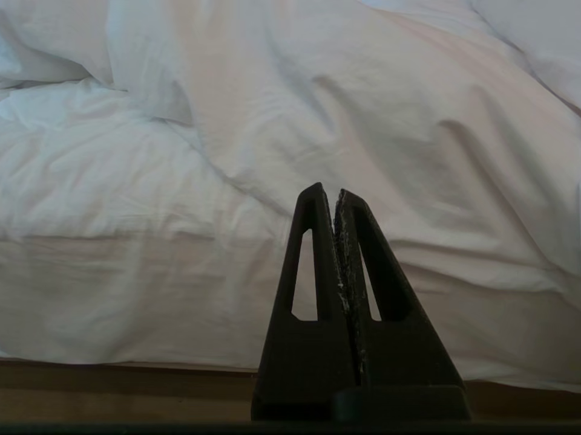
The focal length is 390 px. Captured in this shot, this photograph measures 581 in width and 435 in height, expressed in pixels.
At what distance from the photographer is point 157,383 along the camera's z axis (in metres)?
0.816

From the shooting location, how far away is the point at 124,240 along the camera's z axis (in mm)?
420

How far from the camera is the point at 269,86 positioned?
41.8 cm

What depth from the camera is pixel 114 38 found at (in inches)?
19.91

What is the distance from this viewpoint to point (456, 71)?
31.1 cm

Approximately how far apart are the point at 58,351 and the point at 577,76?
669 mm

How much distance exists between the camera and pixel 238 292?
0.430m

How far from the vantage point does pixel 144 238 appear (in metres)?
0.415

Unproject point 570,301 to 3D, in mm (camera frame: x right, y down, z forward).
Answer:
(263, 79, 355)

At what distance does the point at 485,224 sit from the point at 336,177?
136 mm

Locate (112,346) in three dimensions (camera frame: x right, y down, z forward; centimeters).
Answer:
(-22.8, 16.5, 50.6)

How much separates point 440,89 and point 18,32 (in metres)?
0.576

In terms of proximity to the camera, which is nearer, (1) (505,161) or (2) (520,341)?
(1) (505,161)

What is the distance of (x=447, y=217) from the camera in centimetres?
33.9

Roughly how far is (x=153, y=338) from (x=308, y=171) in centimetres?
29.8

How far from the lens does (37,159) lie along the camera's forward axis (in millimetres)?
460

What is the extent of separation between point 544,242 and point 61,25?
2.121 ft

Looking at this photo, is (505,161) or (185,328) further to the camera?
(185,328)

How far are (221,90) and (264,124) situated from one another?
0.227ft

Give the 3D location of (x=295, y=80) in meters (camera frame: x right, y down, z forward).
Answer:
(0.005, -0.137, 0.391)
